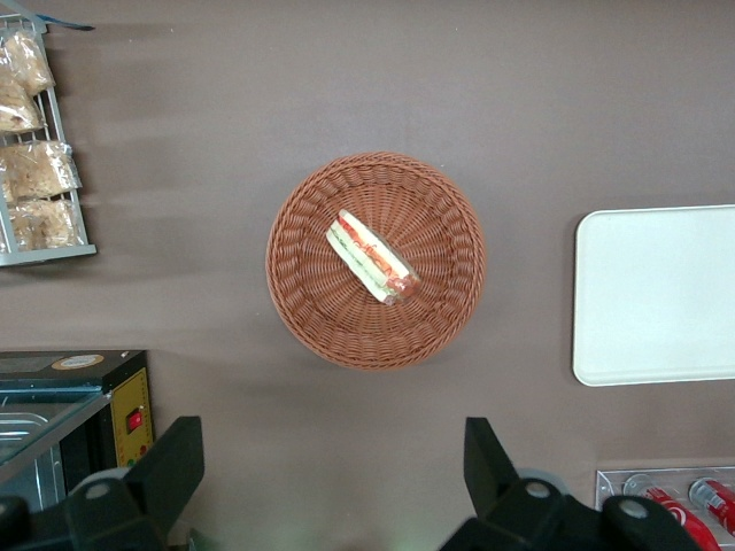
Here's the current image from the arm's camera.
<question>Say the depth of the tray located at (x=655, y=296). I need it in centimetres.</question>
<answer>It's about 63.3 centimetres away.</answer>
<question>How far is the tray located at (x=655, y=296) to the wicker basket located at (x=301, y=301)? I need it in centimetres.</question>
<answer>Somewhere around 50.1 centimetres.</answer>
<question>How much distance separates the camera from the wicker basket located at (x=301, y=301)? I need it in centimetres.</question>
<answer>About 59.3 centimetres.</answer>
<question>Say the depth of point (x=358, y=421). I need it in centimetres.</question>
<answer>Point (x=358, y=421) sits about 65.7 centimetres away.</answer>
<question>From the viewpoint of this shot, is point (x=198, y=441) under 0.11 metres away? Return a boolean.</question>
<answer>False</answer>
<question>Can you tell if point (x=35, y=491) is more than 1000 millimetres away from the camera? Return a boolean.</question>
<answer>False</answer>
